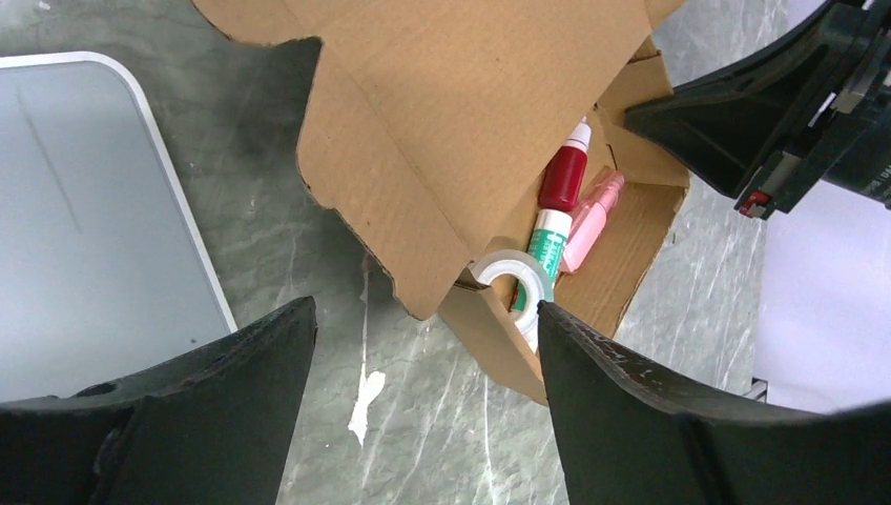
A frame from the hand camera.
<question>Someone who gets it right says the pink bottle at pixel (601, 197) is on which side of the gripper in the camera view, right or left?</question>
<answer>Right</answer>
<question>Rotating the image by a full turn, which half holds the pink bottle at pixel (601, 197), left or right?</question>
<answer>Right</answer>
